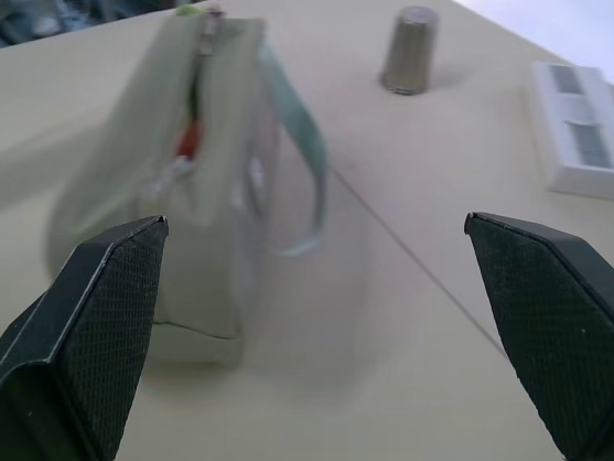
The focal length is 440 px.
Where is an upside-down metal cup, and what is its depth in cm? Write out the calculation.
Pixel: (409, 49)
Endpoints: (389, 44), (431, 56)
Size in the image = √((431 - 389)² + (56 - 44)²) = 44 px
Actual size ≈ 4.8 cm
Distance = focal length × actual size / size in the image = 440 × 4.8 / 44 = 48.0 cm
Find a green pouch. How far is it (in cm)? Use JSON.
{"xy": [187, 175], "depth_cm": 23.3}
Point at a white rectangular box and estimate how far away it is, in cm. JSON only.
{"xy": [583, 126], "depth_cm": 42.9}
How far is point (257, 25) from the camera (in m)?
0.32
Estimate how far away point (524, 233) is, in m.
0.08
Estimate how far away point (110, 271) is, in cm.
7.1
